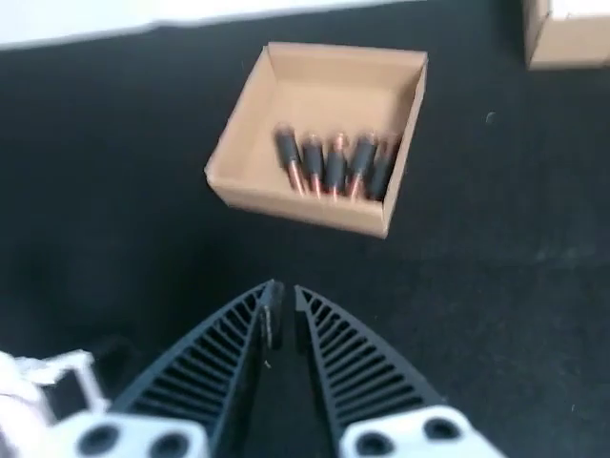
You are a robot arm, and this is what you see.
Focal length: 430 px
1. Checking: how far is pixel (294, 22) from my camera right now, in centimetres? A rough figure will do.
50
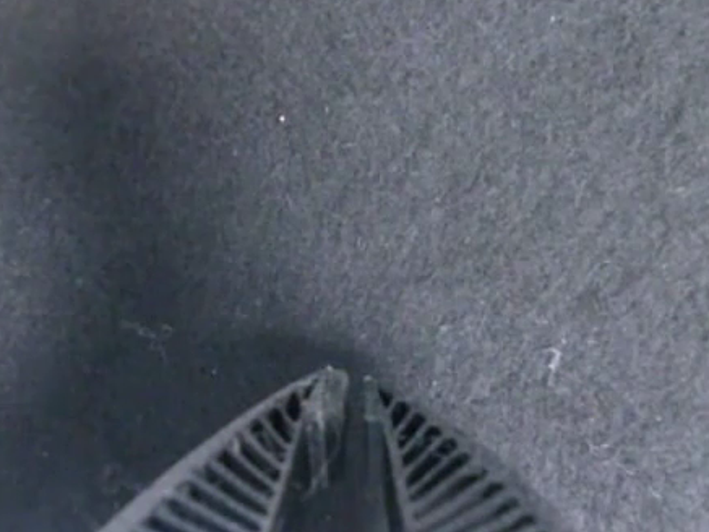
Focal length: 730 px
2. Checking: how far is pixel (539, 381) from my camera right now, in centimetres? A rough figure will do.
13
